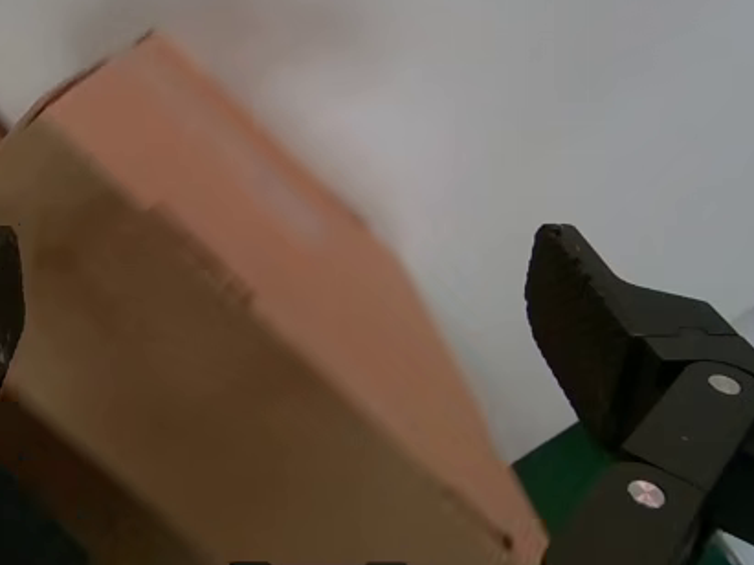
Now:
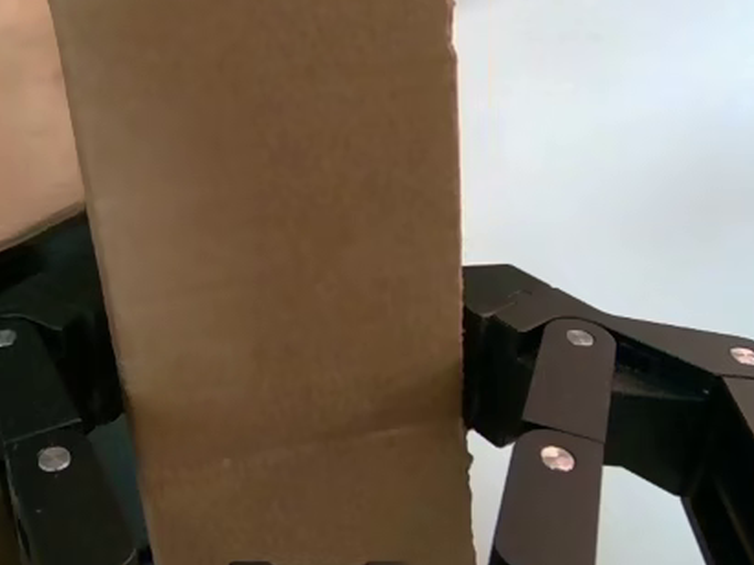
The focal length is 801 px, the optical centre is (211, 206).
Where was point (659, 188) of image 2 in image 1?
out of view
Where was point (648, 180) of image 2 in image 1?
out of view
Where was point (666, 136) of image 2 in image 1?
out of view
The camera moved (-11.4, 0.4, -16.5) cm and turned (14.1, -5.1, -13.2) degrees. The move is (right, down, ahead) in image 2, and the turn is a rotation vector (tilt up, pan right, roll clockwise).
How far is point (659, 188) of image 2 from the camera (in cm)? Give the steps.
Same point in image 1: out of view, so can't triangulate
Depth by eye ~ 51.3 cm
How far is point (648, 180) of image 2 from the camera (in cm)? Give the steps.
Same point in image 1: out of view, so can't triangulate
Depth by eye ~ 51.4 cm
